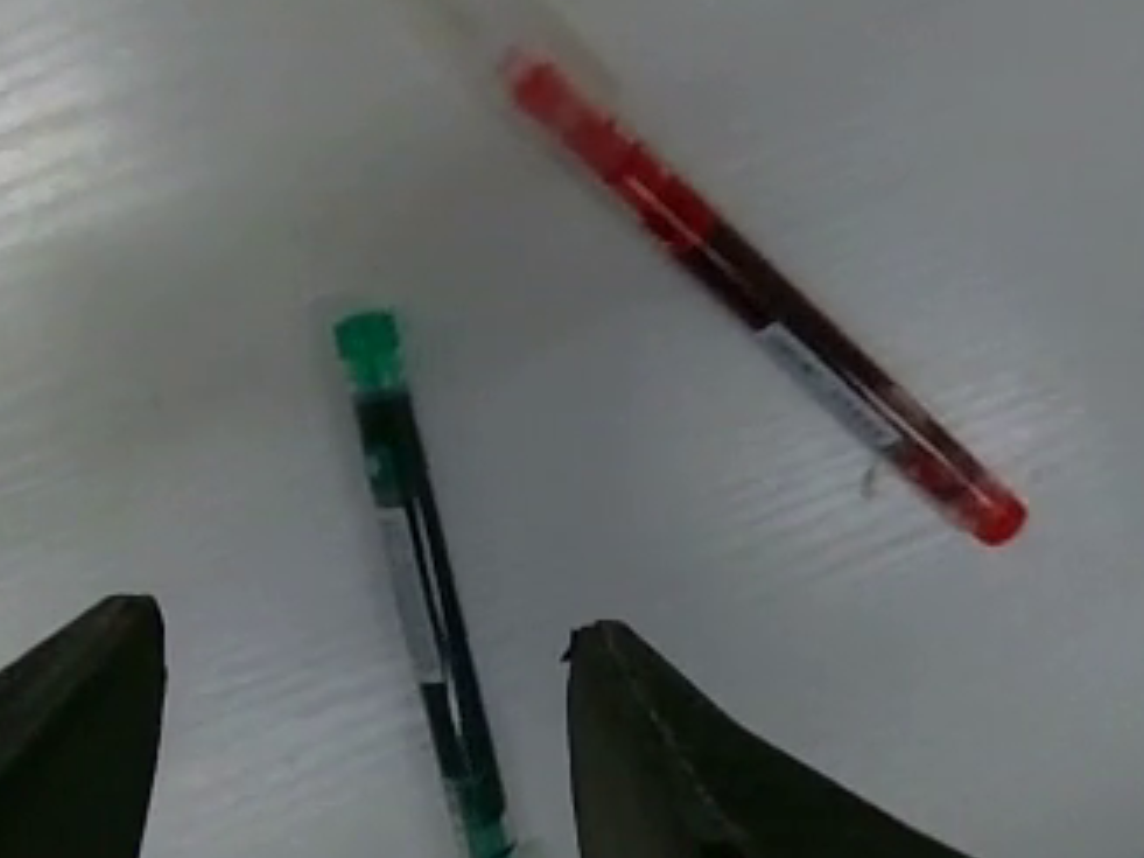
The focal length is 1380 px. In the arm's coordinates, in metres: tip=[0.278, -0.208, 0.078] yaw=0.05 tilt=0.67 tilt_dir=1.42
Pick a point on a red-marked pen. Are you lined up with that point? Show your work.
Red-marked pen: pixel (547, 75)
Where the gripper would land if it went straight down: (309, 489)
Offset right in the picture: about 0.036 m
Offset up in the picture: about 0.062 m
Picture right, in the arm's axes = (cos(yaw), sin(yaw)) = (cos(0.05), sin(0.05)) = (0.999, 0.050)
Picture up, in the arm's axes = (-sin(yaw), cos(yaw)) = (-0.050, 0.999)
Move = offset right * picture right + offset up * picture up = 0.036 * (0.999, 0.050) + 0.062 * (-0.050, 0.999) = (0.033, 0.064) m
Goal = tip + move = (0.278, -0.208) + (0.033, 0.064) = (0.311, -0.144) m
Distance to move = sqrt(0.033^2 + 0.064^2) = 0.072 m
Lined up (within 0.02 m)? 0.072 >= 0.02, so no
